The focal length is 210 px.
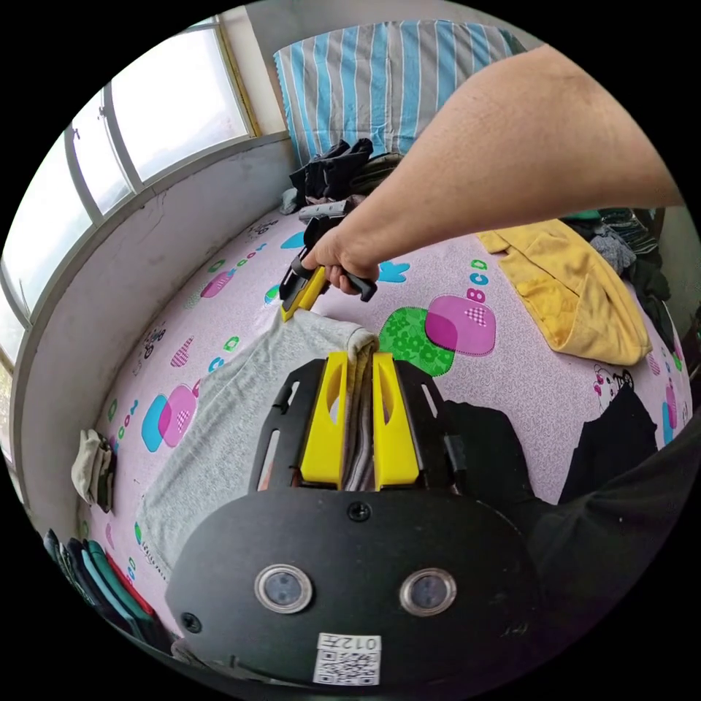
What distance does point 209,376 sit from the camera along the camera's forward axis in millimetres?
411

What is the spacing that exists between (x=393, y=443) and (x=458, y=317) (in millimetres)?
409

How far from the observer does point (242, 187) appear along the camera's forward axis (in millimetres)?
870

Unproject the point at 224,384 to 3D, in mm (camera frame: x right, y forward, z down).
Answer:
(-282, 399, 63)

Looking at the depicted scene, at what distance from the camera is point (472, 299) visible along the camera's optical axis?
424mm

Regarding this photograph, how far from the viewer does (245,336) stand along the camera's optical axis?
1.612ft

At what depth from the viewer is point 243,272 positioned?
0.696 meters

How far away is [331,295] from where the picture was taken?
1.665 ft

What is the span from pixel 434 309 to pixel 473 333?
100mm

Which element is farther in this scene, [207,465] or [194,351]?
[194,351]

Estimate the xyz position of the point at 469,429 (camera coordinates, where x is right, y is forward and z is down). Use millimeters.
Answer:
(179, 272, 113)

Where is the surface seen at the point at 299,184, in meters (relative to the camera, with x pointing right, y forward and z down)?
(-0.249, 0.749, -0.805)

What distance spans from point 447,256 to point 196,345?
0.796 metres

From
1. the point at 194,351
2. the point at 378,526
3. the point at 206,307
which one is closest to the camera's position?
the point at 378,526

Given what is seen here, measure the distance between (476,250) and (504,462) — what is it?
596 millimetres

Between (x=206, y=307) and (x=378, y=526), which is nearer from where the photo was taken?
(x=378, y=526)

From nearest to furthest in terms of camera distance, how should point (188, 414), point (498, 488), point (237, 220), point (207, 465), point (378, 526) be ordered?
point (378, 526) < point (498, 488) < point (207, 465) < point (188, 414) < point (237, 220)

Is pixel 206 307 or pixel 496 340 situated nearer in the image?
pixel 496 340

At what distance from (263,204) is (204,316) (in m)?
0.963

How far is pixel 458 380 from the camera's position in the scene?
1.095 feet

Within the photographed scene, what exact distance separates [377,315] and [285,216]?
3.257 feet

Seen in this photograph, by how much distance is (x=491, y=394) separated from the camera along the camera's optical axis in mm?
307

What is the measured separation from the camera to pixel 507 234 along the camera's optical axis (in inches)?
17.57
